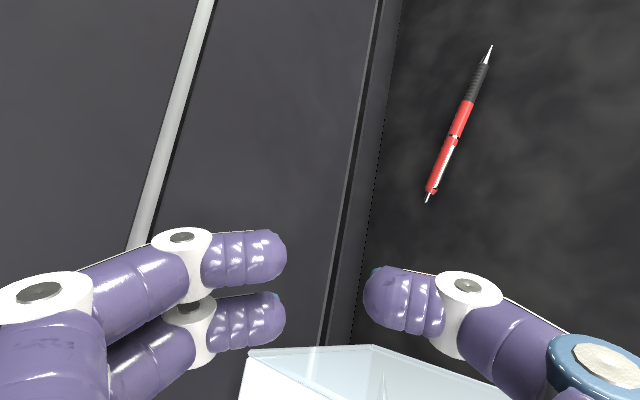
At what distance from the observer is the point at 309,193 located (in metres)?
0.273

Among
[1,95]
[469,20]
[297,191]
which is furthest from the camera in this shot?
[469,20]

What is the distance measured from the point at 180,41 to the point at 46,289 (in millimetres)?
173

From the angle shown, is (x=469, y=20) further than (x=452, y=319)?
Yes

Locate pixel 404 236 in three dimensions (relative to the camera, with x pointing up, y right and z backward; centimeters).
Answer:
(-3.2, 7.3, -29.7)

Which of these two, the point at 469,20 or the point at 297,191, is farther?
the point at 469,20

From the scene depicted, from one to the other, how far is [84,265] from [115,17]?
126 mm

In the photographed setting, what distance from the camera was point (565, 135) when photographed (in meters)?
0.234

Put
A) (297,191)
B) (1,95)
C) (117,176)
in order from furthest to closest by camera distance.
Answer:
(297,191) → (117,176) → (1,95)

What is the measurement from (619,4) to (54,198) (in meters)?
0.360

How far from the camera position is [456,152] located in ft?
0.935

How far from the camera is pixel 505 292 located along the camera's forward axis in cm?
23.3

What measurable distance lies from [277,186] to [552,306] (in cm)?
19.6

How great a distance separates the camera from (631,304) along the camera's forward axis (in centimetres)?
19.0

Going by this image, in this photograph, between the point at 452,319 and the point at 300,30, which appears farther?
the point at 300,30

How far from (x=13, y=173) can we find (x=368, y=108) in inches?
10.56

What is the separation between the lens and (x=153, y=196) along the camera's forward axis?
7.68 inches

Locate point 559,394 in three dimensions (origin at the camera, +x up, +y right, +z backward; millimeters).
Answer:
(-37, 46, -66)

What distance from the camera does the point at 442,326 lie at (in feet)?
0.314

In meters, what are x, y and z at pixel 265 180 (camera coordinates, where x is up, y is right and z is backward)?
(0.014, -0.039, -0.242)

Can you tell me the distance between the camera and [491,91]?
0.279m

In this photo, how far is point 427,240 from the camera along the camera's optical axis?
0.924 feet

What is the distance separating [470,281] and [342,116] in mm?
226
